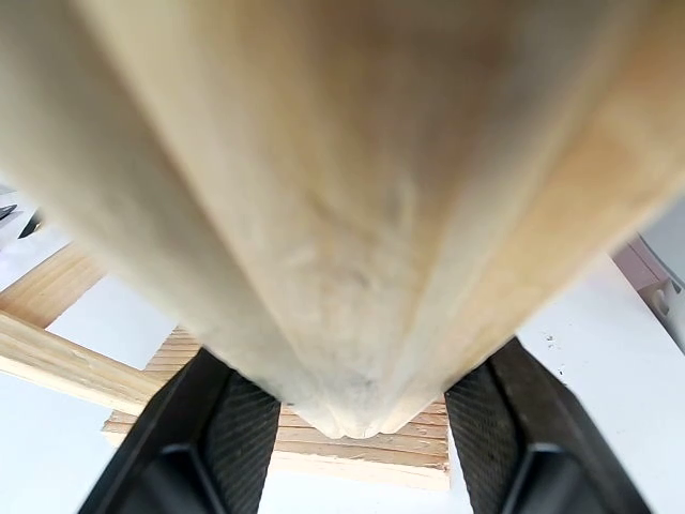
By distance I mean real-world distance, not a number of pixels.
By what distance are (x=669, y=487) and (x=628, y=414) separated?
0.131 feet

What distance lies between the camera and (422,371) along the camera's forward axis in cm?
6.5

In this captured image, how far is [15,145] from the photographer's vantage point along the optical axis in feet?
0.114

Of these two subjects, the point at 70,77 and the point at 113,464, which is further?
the point at 113,464

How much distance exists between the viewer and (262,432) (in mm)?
74

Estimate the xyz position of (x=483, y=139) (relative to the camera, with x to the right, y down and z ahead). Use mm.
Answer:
(14, -15, 34)

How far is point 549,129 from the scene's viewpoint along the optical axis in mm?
34

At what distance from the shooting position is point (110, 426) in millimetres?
172

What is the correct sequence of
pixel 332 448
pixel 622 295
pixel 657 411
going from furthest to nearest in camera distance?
1. pixel 622 295
2. pixel 657 411
3. pixel 332 448

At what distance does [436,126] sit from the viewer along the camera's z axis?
0.034 metres

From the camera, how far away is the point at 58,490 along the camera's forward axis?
0.224 meters

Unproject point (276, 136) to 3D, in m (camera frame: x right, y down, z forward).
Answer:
(-0.008, -0.015, 0.034)

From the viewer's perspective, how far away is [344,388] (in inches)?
2.65

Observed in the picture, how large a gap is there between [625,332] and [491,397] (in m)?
0.237

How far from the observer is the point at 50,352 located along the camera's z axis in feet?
0.437

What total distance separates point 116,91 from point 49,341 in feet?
0.489

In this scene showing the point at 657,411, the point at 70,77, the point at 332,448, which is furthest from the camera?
the point at 657,411

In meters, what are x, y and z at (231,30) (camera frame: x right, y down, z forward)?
(-0.011, -0.022, 0.030)

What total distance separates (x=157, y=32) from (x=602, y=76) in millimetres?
43

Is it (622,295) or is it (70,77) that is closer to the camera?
(70,77)

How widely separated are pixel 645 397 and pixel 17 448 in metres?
0.458

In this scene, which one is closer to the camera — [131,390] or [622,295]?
[131,390]

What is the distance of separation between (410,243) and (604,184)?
0.023 metres
